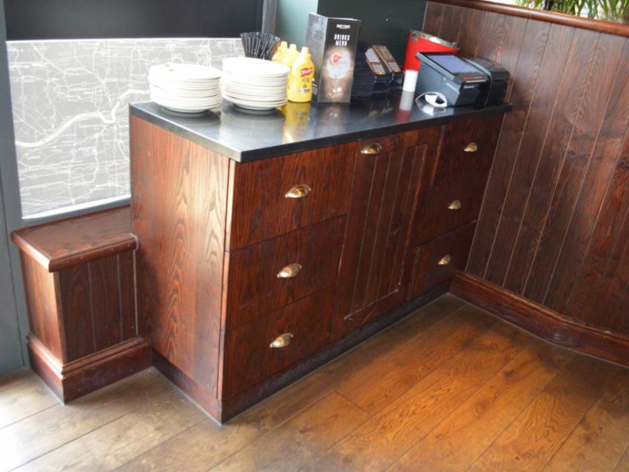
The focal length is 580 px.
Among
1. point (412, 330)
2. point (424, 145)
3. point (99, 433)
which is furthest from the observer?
point (412, 330)

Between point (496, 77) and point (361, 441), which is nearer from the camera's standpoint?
point (361, 441)

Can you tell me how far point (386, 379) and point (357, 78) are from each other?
109 centimetres

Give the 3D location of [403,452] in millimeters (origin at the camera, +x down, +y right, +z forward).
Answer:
(663, 273, 1758)

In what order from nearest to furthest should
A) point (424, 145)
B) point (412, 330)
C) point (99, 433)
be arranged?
point (99, 433) → point (424, 145) → point (412, 330)

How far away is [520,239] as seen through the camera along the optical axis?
2.47m

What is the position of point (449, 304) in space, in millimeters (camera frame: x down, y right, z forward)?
(314, 616, 2622)

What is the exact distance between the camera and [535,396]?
2072 millimetres

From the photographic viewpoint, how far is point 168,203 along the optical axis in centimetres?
168

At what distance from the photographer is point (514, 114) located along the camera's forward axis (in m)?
2.35

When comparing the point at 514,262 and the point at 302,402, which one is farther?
the point at 514,262

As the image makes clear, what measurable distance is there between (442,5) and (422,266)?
1.12 meters

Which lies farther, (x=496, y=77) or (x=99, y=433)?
(x=496, y=77)

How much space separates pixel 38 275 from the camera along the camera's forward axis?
5.73 ft

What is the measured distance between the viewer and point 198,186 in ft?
5.12

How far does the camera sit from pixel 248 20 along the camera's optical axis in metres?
2.16

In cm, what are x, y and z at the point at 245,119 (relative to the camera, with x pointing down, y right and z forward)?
(-34, -20, 171)

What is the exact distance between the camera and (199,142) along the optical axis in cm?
151

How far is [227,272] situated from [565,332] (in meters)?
1.55

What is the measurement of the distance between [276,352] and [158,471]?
1.57ft

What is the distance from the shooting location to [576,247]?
2304mm

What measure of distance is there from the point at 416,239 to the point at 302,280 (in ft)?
2.14

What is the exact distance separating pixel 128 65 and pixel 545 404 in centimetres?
183
